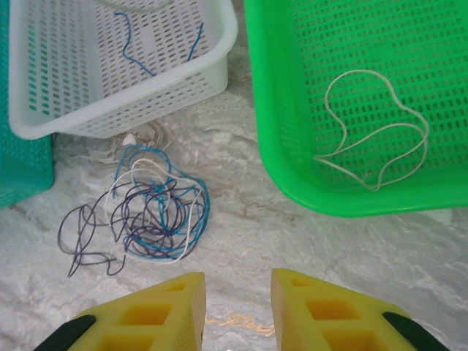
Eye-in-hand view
[request] Where should a highlight box go to cover the white basket seen at [75, 85], right or left?
[reply] left
[request] Is it true that the part of the white basket seen at [75, 85] is anywhere but the right half of the image?
[reply] yes
